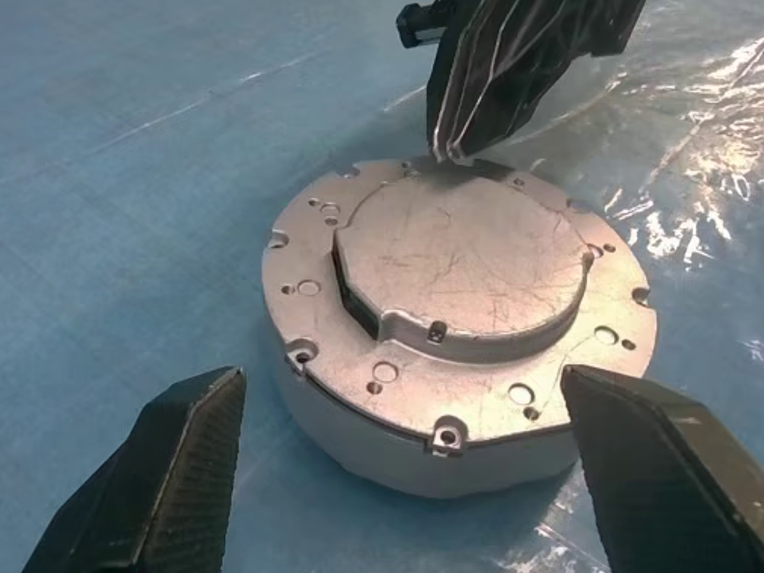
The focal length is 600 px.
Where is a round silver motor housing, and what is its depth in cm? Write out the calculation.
Position in the image: (434, 291)
Endpoints: (275, 349), (647, 295)
Size in pixels = sqrt((647 - 275)**2 + (349 - 295)**2) = 376 px
Real size ~ 8.9 cm
Depth = focal length * real size / size in pixels = 600 * 8.9 / 376 = 14.2 cm
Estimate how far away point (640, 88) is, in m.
0.29
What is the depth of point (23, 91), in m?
0.28
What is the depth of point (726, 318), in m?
0.19
